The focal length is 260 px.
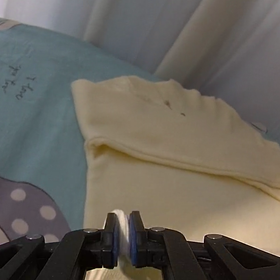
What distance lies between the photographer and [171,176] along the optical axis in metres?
0.342

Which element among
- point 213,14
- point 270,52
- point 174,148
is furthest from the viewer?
point 270,52

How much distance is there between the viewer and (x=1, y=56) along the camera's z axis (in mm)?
381

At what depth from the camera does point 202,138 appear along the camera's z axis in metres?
0.439

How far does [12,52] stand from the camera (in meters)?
0.400

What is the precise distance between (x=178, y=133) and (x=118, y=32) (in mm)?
282

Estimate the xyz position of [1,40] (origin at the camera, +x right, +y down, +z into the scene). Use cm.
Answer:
(-25.5, -19.1, 41.2)

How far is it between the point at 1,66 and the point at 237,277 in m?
0.423

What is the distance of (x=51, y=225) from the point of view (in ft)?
0.766

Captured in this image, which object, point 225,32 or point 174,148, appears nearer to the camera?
point 174,148

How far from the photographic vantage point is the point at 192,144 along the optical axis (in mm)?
413

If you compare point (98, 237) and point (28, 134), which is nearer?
point (98, 237)

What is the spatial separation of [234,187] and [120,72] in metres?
0.295

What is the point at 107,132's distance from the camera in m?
0.344

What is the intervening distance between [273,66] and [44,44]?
1.776 feet

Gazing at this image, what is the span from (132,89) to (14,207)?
0.279 metres

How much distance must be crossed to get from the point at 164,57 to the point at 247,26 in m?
0.214

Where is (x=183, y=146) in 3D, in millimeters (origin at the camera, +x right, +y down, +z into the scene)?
(67, 10, 400)

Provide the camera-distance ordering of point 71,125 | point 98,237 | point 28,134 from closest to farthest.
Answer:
point 98,237 < point 28,134 < point 71,125

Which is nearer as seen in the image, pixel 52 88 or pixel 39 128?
pixel 39 128

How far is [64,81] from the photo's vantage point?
15.84 inches

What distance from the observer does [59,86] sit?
39.0cm

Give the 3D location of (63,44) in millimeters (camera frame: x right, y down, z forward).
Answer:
(-149, -192, 477)
